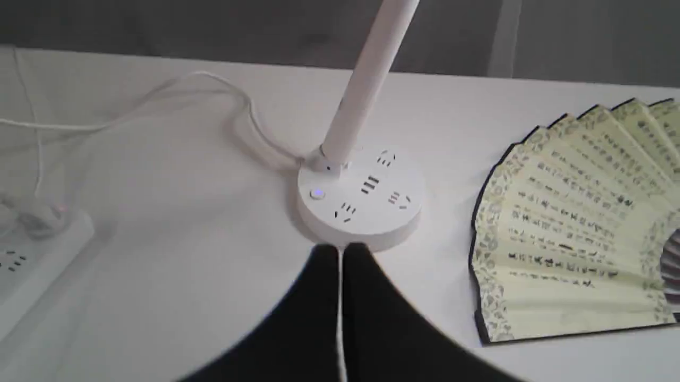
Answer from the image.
What's the distance from my viewpoint to the power strip at 32,259, in millimeters? Return JSON.
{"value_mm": 440}
Find a fan. Give the pixel, then the depth in millimeters. Return JSON.
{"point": [573, 223], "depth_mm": 546}
From the spot at pixel 611,133, how far is the spot at pixel 445,194, in millimeters? Return JSON.
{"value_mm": 263}
Check whether the distance from the camera to the spot at pixel 260,131 is below 400 mm. Return JSON.
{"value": false}
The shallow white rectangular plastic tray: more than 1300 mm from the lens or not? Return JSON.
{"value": null}
